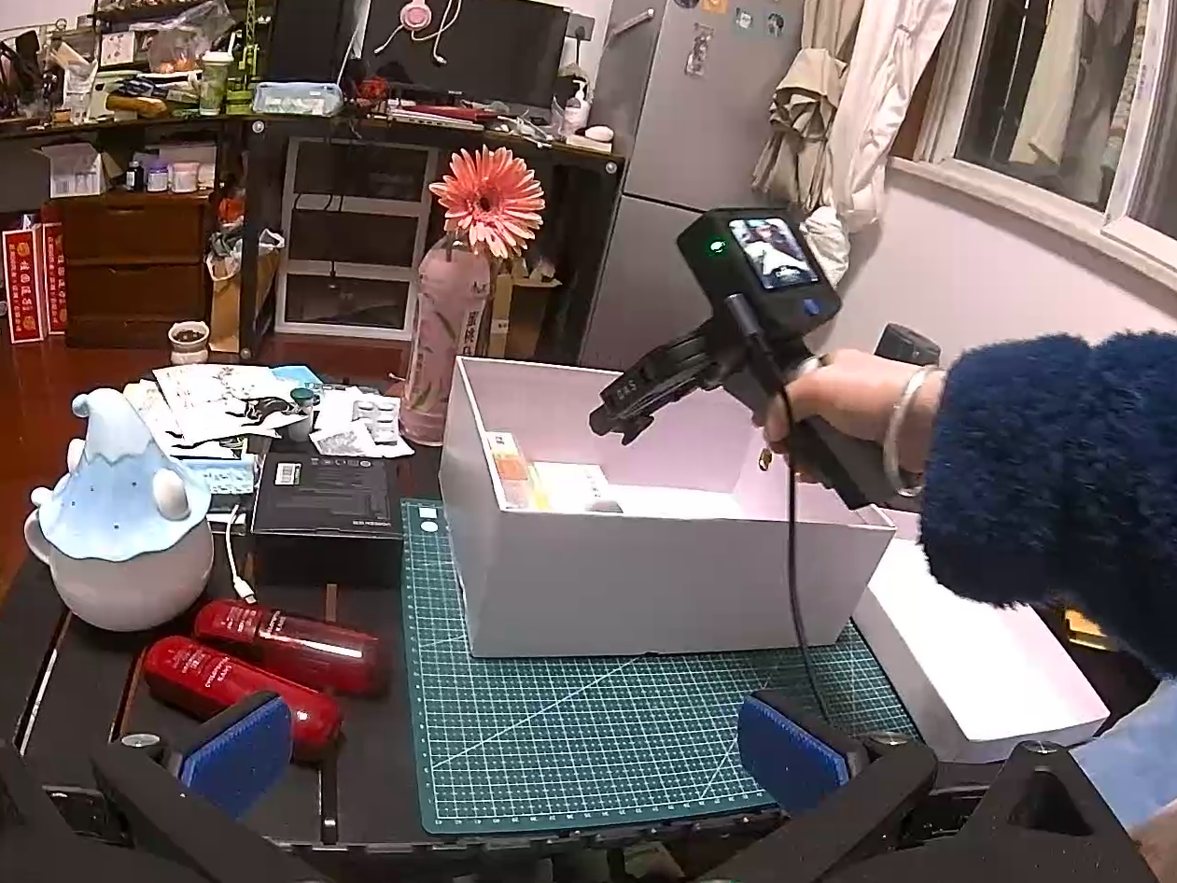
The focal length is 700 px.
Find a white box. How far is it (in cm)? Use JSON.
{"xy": [688, 571], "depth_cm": 41.5}
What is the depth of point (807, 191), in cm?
149.2
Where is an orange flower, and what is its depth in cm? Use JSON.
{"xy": [491, 196], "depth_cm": 51.9}
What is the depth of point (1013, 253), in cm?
106.0
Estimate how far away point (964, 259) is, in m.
1.196
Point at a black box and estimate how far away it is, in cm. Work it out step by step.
Position in the image: (325, 520)
Edges: (251, 516), (400, 521)
Apparent size = √((400 - 251)² + (521 - 516)²) = 149 px
Real size ≈ 10.0 cm
Distance = focal length · real size / apparent size = 700 · 10.0 / 149 = 47.0 cm
